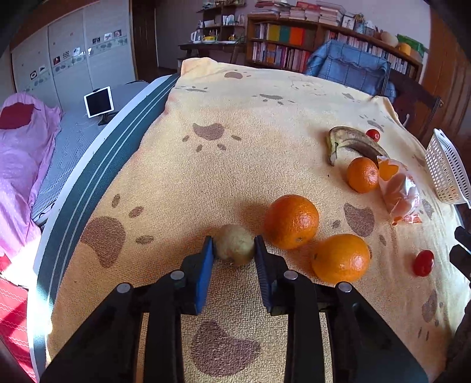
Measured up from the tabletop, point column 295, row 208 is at 33 mm.
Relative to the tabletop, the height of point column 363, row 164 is 33 mm.
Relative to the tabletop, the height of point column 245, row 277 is 0 mm.
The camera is 123 mm above the tabletop.
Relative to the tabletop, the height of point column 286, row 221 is 29 mm.
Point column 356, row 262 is 28 mm above the tabletop.
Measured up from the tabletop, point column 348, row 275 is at 23 mm.
